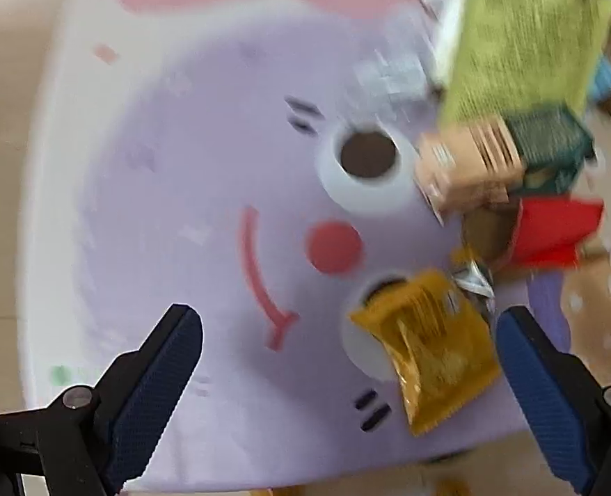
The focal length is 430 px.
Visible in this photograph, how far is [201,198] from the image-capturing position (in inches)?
10.68

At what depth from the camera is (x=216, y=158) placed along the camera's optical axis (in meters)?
0.28

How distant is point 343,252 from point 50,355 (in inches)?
8.08

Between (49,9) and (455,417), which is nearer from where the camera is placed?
(455,417)

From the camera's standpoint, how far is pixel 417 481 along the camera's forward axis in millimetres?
864

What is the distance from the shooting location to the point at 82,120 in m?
0.28

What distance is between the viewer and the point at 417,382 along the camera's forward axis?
0.24m

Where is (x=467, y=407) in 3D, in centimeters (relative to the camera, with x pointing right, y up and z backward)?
(10.1, -10.5, -24.9)

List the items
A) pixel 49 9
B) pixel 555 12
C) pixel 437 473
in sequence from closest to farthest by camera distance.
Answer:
pixel 555 12, pixel 437 473, pixel 49 9

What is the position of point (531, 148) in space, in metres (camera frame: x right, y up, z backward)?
(0.142, 0.061, -0.238)

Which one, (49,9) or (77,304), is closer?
(77,304)

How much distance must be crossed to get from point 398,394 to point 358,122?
186mm

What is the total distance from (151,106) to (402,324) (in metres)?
0.23

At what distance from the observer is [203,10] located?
0.31m

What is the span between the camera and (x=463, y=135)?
0.25 m

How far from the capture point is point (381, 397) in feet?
0.82

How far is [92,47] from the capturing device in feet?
0.97

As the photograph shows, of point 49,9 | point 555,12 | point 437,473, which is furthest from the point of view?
point 49,9

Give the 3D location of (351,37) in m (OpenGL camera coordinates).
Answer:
(0.034, 0.167, -0.312)

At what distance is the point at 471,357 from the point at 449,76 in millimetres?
188

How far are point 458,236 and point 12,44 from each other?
162.1 cm

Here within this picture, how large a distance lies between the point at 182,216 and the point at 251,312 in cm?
7.5

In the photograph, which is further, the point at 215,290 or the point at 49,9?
the point at 49,9
